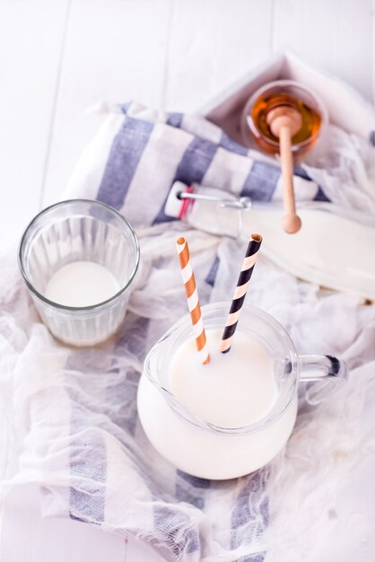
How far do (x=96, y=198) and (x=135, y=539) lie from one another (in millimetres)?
360

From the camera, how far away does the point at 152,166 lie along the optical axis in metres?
0.91

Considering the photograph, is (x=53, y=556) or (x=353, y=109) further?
(x=353, y=109)

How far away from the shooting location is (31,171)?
1.01m

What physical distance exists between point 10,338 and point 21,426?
90mm

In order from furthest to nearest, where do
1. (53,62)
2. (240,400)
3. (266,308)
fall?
1. (53,62)
2. (266,308)
3. (240,400)

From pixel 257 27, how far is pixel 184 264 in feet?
1.80

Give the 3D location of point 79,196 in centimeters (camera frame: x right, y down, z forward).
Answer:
(-12, -9, 90)

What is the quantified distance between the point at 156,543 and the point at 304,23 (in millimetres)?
700

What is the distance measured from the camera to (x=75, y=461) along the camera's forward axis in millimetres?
788

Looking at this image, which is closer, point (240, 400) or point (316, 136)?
point (240, 400)

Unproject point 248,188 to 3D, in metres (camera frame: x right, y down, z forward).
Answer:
(0.07, -0.11, 0.94)

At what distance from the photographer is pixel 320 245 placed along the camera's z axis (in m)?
0.90

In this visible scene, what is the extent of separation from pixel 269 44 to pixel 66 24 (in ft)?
0.89

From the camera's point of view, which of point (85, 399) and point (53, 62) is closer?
point (85, 399)

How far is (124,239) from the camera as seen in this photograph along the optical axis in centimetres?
87

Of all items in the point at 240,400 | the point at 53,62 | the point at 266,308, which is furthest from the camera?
the point at 53,62

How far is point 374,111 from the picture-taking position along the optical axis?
0.95m

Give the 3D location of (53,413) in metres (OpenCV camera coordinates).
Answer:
(-0.13, 0.13, 0.80)

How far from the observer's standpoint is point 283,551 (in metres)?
0.77

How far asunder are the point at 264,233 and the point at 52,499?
0.36m

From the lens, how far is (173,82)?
1062mm

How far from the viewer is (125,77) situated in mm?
1064
